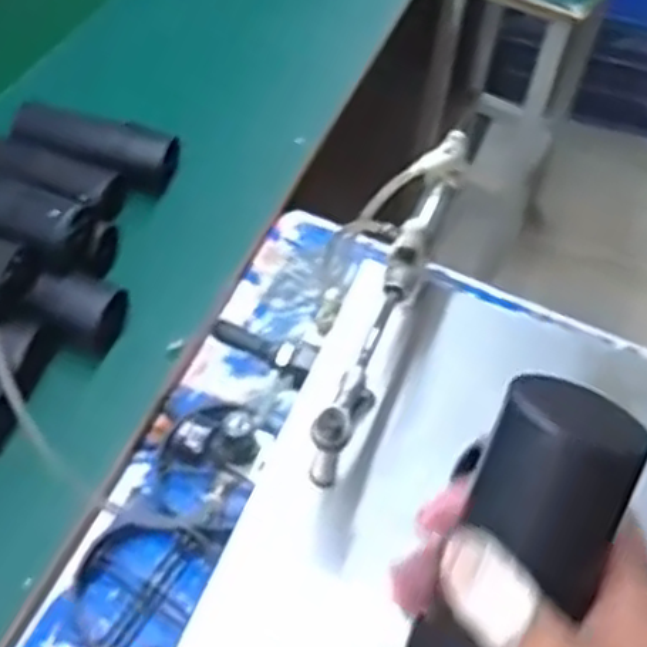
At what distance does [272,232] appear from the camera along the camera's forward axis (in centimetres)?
87.3

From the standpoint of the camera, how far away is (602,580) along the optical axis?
0.375m

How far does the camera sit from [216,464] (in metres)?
0.594

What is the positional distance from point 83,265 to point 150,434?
0.157 metres

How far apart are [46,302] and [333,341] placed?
258 mm

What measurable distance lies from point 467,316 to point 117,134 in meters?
0.419

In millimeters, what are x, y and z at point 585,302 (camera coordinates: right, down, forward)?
(546, -55, 1933)

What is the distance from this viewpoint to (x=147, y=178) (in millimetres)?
844

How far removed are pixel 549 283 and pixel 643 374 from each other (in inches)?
54.93

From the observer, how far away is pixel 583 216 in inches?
77.52

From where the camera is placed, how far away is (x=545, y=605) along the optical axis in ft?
1.137

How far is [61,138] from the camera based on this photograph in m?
0.837

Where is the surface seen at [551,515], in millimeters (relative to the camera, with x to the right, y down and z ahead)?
(83, 68, 354)

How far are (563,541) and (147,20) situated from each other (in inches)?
35.73

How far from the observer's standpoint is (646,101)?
6.961ft

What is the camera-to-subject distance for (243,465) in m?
0.592

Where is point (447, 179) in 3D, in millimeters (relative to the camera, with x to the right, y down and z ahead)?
(86, -101, 619)
